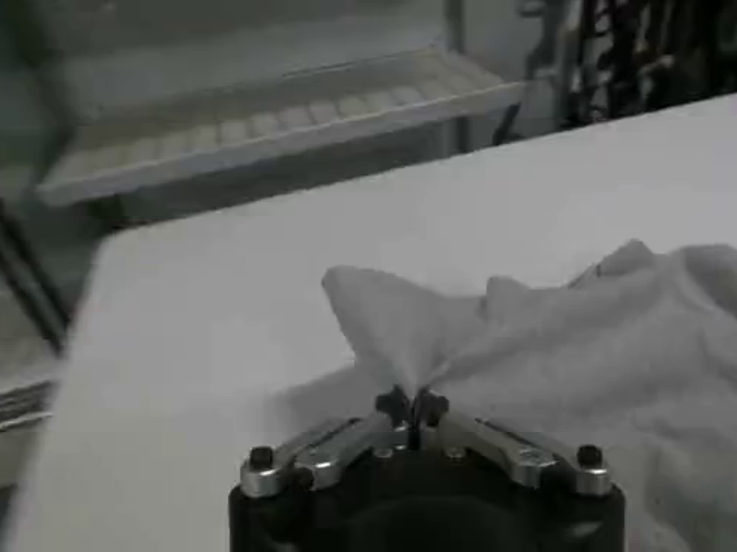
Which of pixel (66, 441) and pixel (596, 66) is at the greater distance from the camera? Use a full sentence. Between pixel (66, 441) and pixel (596, 66), the greater distance from the camera belongs to pixel (596, 66).
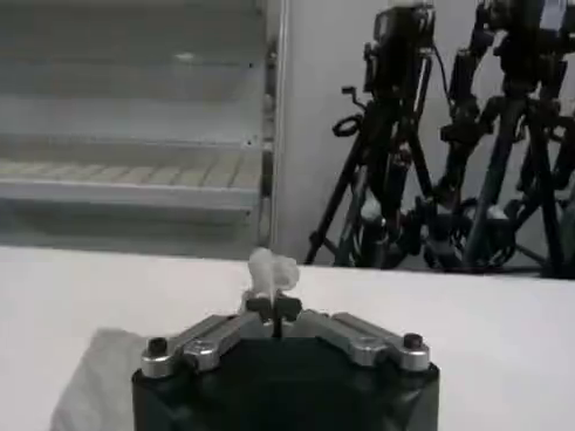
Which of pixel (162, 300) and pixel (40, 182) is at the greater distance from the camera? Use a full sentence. Between pixel (162, 300) and pixel (40, 182), the greater distance from the camera belongs to pixel (40, 182).
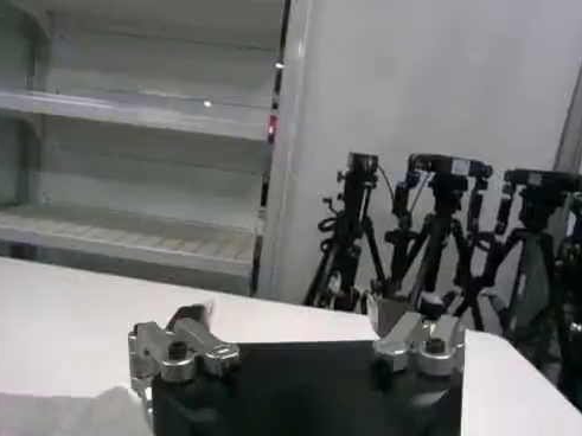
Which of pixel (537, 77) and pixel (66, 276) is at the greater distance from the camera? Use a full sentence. Between pixel (537, 77) and pixel (66, 276), the greater distance from the camera belongs to pixel (537, 77).
